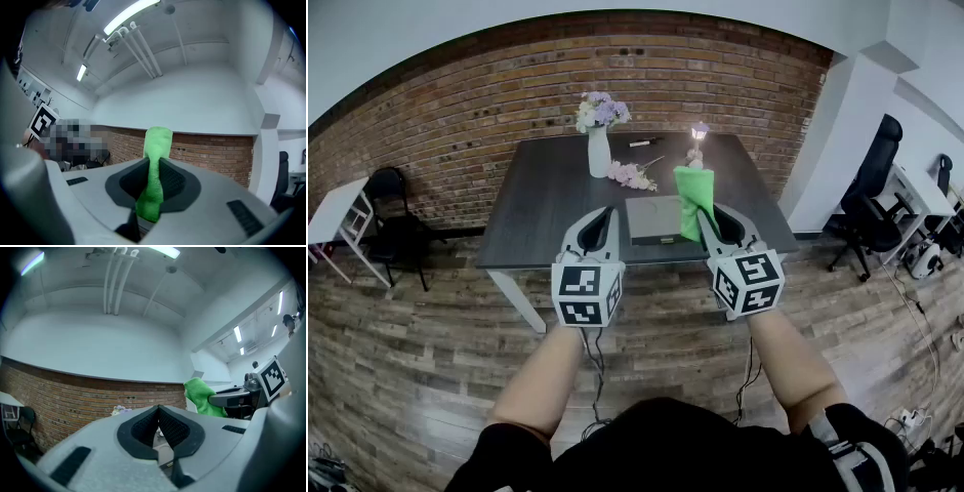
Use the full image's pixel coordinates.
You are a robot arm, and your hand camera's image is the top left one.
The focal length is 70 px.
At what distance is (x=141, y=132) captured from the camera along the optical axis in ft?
4.473

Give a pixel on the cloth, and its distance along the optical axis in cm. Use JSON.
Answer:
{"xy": [154, 169], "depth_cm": 10.0}

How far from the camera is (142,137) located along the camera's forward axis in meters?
1.306

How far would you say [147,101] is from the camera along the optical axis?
1402 millimetres

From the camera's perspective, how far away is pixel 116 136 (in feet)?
5.428

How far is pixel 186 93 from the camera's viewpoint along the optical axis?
1073 millimetres

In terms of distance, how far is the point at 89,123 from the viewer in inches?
104.92

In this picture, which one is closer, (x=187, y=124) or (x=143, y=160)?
(x=143, y=160)

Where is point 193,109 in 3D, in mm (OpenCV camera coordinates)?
(550, -185, 934)

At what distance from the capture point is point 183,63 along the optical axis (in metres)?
1.379

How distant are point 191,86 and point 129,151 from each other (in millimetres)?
1665

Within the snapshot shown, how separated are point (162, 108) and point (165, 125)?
1.030 feet

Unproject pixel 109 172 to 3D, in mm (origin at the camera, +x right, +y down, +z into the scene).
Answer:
(-42, 46, 52)

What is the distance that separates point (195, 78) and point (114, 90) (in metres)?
2.773

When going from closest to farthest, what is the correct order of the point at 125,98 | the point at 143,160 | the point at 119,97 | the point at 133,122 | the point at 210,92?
the point at 143,160 < the point at 210,92 < the point at 133,122 < the point at 125,98 < the point at 119,97

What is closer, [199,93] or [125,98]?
[199,93]

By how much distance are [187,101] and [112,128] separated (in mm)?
1926

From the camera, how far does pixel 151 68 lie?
1.421 metres
